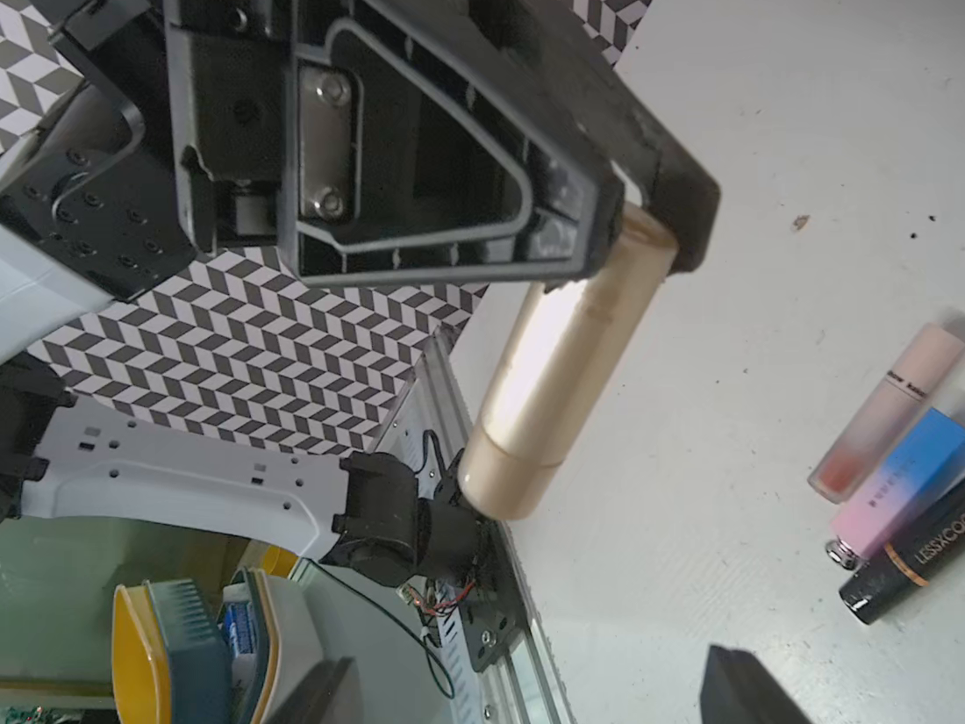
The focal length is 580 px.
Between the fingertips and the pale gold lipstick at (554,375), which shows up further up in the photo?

The pale gold lipstick at (554,375).

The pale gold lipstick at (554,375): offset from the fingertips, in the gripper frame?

0.7 centimetres to the right, 3.2 centimetres up, 3.6 centimetres forward.

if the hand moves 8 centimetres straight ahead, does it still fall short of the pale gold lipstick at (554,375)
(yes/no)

No.

